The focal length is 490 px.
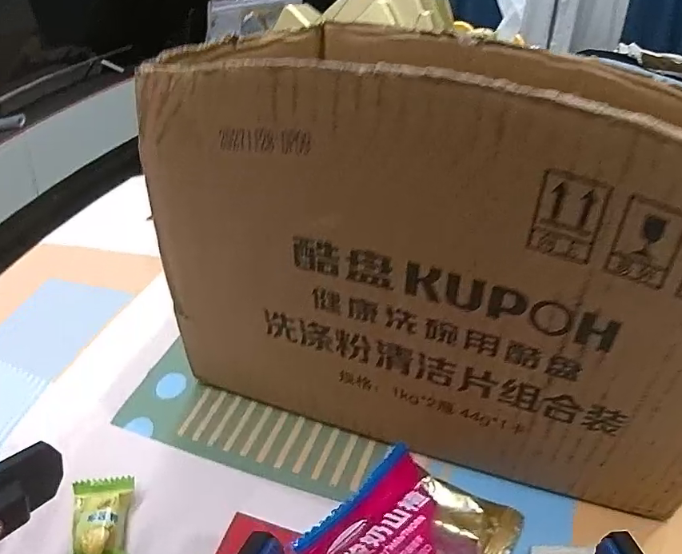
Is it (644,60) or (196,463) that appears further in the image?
(644,60)

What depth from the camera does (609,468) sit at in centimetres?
15.4

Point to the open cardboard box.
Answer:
[473, 267]

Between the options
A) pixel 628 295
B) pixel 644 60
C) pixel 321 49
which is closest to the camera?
pixel 628 295

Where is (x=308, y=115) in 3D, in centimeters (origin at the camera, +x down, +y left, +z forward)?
(-4.6, 1.1, 13.4)

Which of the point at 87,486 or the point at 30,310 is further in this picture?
the point at 30,310

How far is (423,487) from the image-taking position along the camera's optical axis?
0.151 meters

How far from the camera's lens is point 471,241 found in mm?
133

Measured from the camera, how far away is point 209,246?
0.586 ft

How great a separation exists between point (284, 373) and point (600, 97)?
0.203 metres

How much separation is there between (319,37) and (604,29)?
2485 mm

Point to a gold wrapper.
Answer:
[481,519]

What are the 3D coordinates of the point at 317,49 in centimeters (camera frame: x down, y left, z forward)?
(-13.2, 1.9, 26.5)

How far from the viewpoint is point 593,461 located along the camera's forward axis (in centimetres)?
15.5

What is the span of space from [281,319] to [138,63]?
5.947 ft

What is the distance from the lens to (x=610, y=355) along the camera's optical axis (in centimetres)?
13.0

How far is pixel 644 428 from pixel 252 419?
167mm

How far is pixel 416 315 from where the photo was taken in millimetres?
155

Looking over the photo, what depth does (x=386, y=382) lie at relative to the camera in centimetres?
17.8
